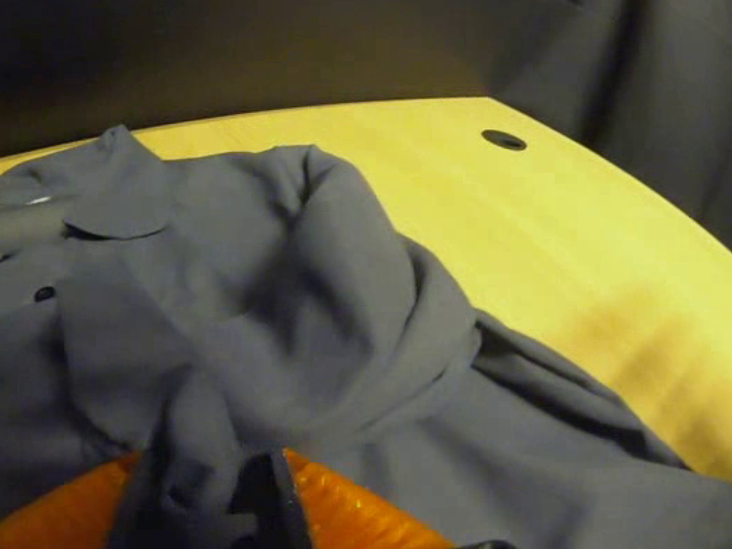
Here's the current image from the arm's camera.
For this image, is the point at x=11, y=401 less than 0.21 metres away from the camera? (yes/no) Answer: Yes.
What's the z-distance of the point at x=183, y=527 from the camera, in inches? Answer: The depth is 3.9 inches.
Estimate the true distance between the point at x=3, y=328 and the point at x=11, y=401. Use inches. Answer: It's about 1.9 inches.
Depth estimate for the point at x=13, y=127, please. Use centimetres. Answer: Close to 27.0 centimetres.
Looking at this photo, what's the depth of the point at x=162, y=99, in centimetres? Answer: It's 33.6 centimetres away.
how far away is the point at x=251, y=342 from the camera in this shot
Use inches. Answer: Depth: 6.7 inches.
